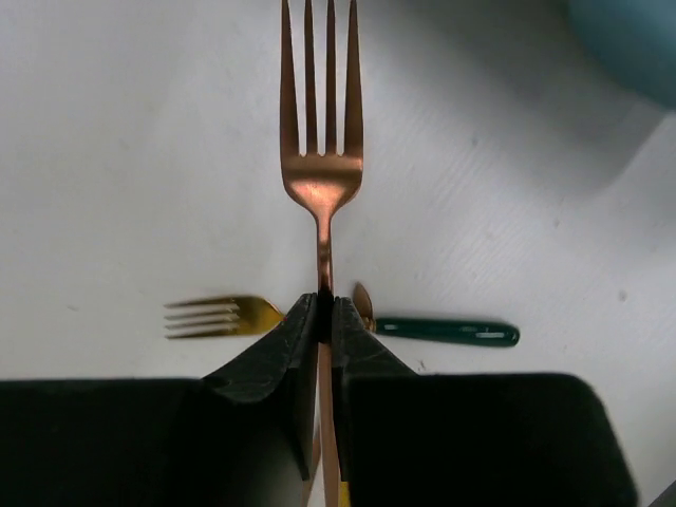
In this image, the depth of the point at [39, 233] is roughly 8.6 in.
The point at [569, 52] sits 8.0 in from the camera.
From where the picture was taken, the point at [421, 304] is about 9.1 in away.
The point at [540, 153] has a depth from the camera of 8.4 in.
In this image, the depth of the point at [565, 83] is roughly 8.1 in.
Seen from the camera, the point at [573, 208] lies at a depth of 8.7 in.
